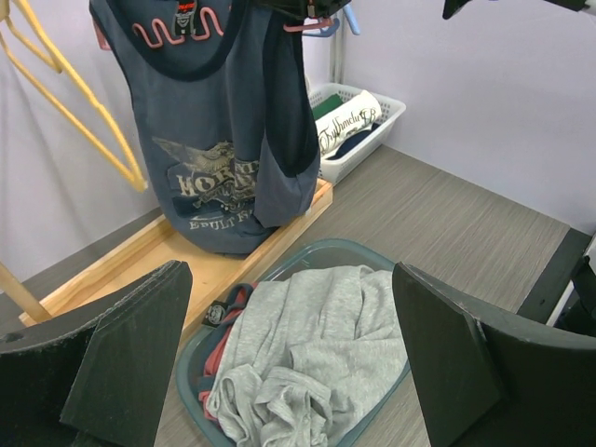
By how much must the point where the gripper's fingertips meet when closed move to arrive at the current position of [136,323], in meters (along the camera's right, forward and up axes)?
(-0.041, -0.050, -0.008)

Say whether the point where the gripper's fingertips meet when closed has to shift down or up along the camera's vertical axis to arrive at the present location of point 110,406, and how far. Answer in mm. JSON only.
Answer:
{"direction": "down", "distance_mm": 25}

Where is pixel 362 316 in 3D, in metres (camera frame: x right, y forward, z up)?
(0.082, 0.468, -0.116)

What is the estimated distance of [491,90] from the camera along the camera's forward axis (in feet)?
2.54

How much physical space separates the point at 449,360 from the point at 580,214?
88.4 centimetres

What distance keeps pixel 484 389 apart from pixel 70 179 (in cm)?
76.2

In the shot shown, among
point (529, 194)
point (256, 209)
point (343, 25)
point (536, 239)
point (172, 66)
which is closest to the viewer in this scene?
point (172, 66)

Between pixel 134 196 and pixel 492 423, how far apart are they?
0.82 m

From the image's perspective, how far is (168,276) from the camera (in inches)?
4.91

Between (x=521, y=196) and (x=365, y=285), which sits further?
(x=521, y=196)

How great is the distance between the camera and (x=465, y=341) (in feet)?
0.29

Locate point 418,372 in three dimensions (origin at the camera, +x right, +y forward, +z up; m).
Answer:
(0.040, 0.120, -0.049)

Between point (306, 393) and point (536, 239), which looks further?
point (536, 239)

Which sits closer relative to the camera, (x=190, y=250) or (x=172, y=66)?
(x=172, y=66)

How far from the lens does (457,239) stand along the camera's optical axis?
0.73m

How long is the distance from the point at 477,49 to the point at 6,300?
104.0 cm

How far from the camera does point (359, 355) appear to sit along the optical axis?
440 millimetres

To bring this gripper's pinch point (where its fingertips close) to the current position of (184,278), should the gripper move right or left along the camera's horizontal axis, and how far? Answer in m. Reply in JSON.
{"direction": "left", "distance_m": 0.041}

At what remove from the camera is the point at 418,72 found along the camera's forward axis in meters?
0.87

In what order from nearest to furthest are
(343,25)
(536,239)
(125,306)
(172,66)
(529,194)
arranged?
(125,306)
(172,66)
(536,239)
(529,194)
(343,25)

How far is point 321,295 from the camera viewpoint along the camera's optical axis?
1.655ft

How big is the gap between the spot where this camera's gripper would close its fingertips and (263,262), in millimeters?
544

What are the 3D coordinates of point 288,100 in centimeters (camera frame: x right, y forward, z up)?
(-1.3, 45.4, 15.6)

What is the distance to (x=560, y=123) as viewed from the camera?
2.351 ft

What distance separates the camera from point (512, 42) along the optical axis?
704mm

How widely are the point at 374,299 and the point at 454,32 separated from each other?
2.058 feet

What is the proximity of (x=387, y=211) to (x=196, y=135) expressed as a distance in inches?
17.36
